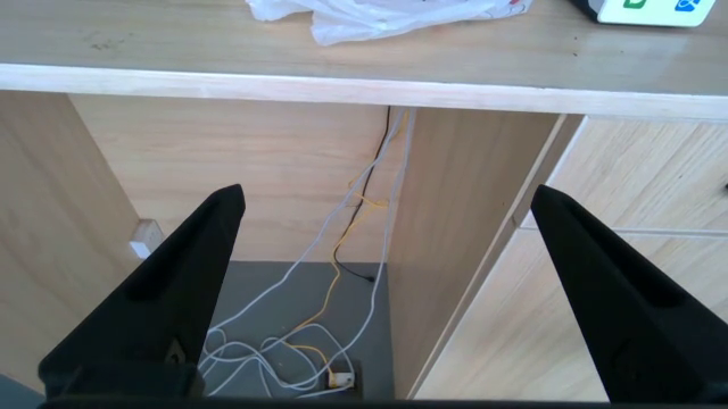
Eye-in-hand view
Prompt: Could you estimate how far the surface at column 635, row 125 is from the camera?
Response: 260 mm

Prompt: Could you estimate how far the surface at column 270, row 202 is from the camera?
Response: 1056 mm

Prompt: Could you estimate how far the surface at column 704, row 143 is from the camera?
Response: 276 mm

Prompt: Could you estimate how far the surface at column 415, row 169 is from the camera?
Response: 815 mm

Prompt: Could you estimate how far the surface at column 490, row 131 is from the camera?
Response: 428 mm

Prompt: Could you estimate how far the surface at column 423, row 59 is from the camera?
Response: 254 mm

